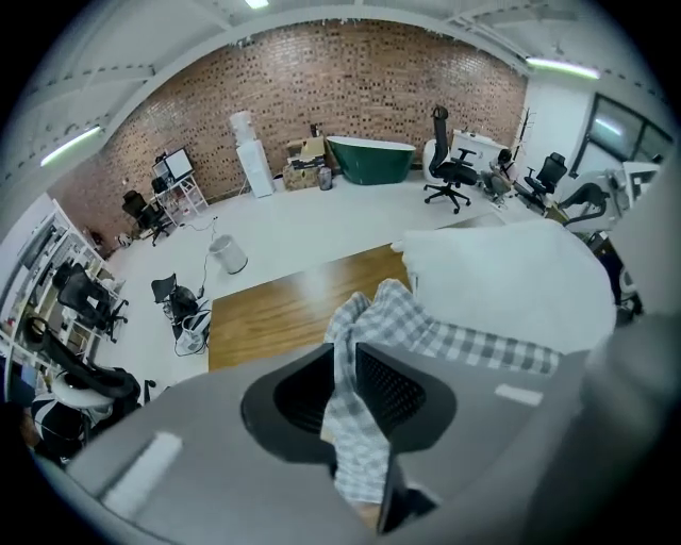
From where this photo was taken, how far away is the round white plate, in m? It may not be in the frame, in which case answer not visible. not visible
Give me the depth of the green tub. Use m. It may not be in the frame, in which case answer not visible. 1.96 m
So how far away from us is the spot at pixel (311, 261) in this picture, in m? 1.40 m
